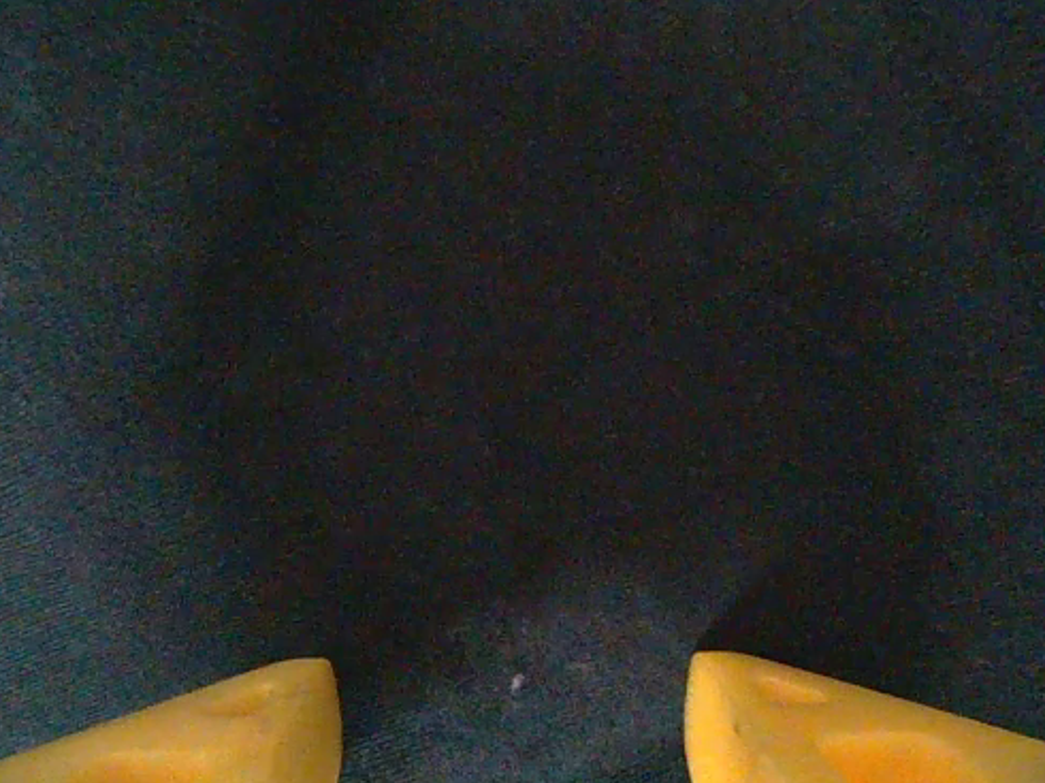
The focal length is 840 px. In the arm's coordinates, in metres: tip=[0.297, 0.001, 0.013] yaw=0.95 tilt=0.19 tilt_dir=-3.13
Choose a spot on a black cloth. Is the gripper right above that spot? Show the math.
Black cloth: pixel (485, 291)
Spot straight below the gripper: (514, 687)
Error right in the image ≈ -0.003 m
Error up in the image ≈ 0.045 m
Image right, in the arm's axes = (cos(yaw), sin(yaw)) = (cos(0.95), sin(0.95)) = (0.582, 0.813)
Image up, in the arm's axes = (-sin(yaw), cos(yaw)) = (-0.813, 0.582)
Move = error right * image right + error up * image up = -0.003 * (0.582, 0.813) + 0.045 * (-0.813, 0.582) = (-0.038, 0.024) m
Target = tip + move = (0.297, 0.001) + (-0.038, 0.024) = (0.259, 0.025) m
Distance to move = sqrt((-0.038)^2 + 0.024^2) = 0.045 m
Lined up (within 0.02 m)? 0.045 >= 0.02, so no
